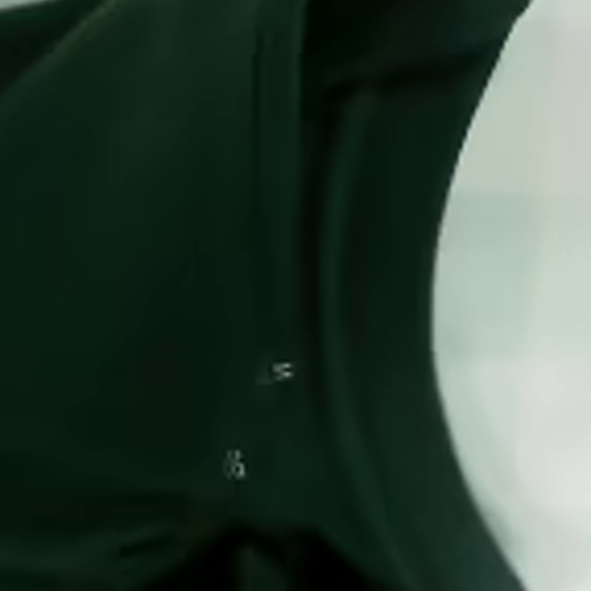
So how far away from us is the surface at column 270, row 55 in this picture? Its depth is about 20.0 centimetres.
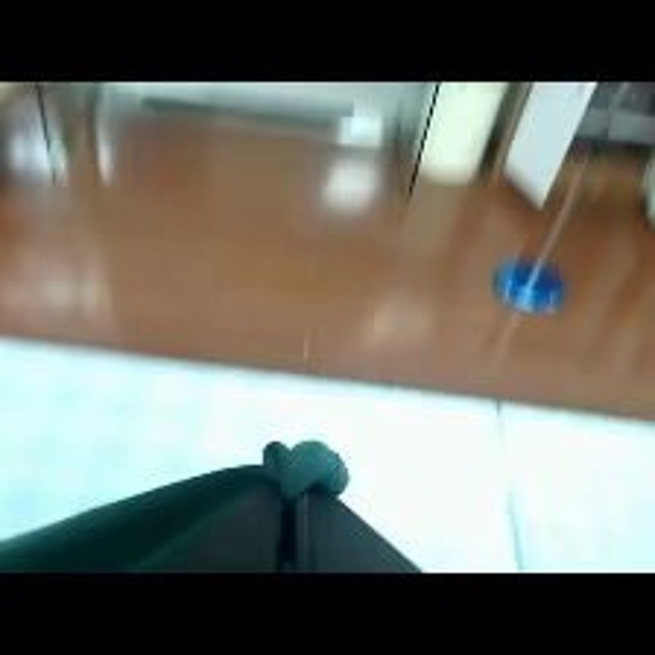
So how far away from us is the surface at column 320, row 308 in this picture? Its depth is about 103.3 centimetres.
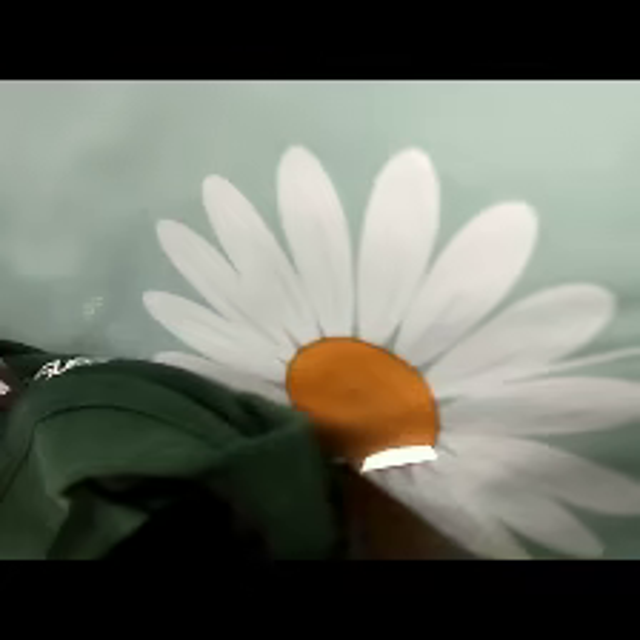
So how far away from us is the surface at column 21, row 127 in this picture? Its depth is about 15.7 centimetres.
